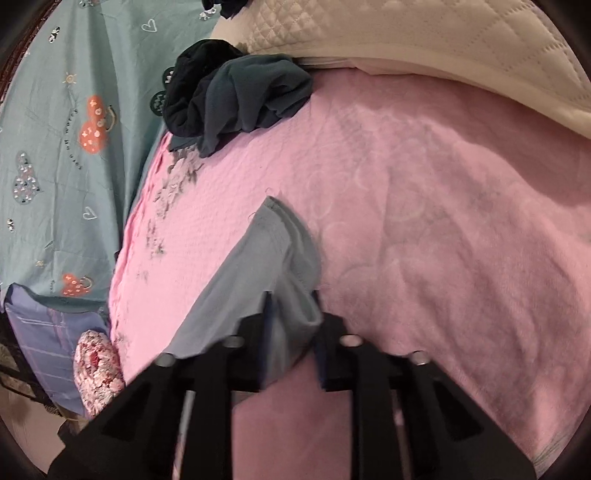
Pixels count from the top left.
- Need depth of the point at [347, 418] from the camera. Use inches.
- 3.3 in
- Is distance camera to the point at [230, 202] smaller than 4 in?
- No
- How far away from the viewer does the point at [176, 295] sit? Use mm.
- 277 mm
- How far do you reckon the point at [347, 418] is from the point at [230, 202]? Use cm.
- 21.2 cm
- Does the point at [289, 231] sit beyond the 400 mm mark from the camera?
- No
